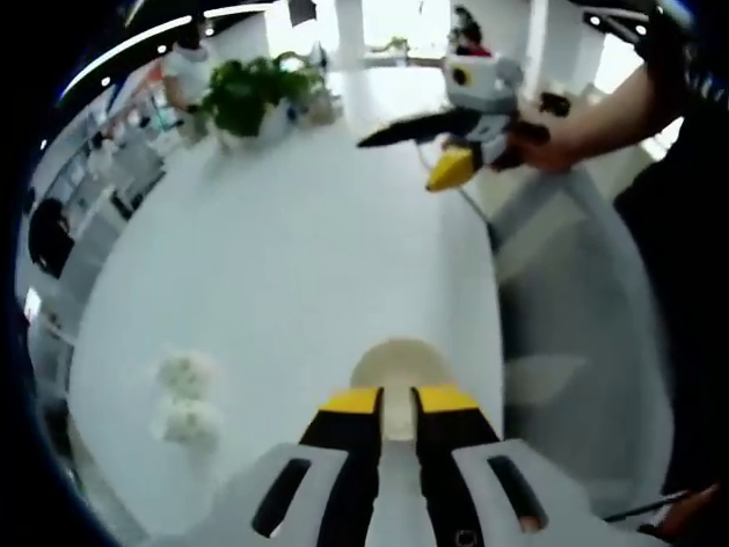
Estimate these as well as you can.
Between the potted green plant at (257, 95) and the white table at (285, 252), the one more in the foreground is the white table.
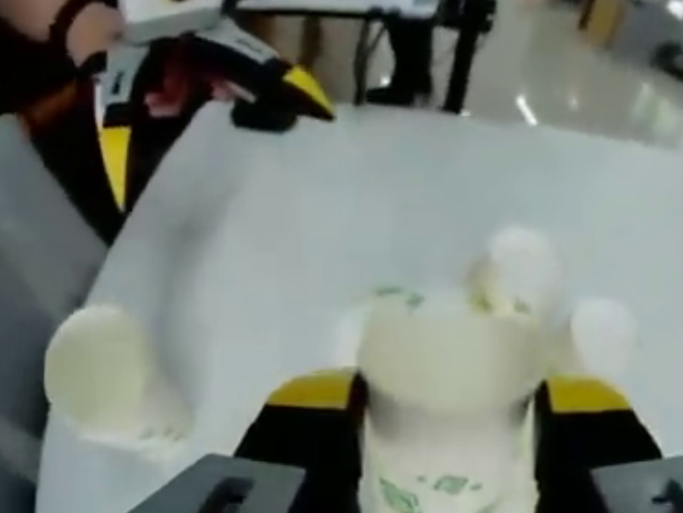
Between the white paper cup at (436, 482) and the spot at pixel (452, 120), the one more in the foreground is the white paper cup at (436, 482).
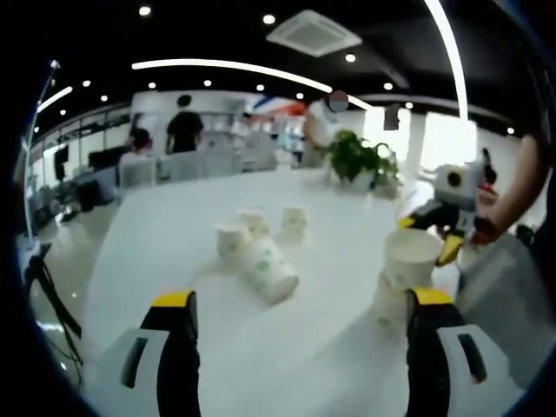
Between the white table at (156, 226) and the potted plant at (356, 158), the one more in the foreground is the white table.
